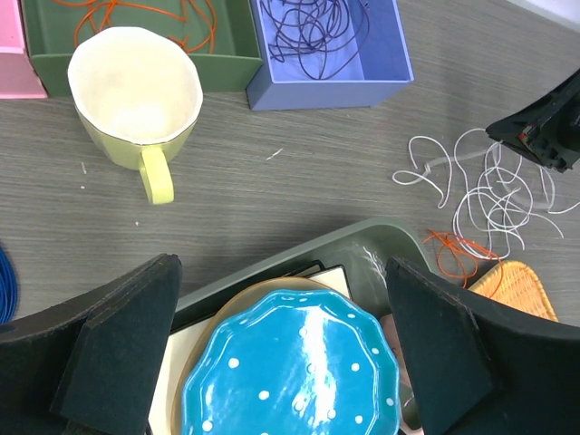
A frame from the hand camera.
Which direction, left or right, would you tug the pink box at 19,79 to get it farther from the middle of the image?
left

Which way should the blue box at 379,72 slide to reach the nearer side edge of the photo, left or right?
right

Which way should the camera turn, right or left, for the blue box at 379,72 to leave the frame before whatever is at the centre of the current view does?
left

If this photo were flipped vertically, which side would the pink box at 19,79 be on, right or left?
left

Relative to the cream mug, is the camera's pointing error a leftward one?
no

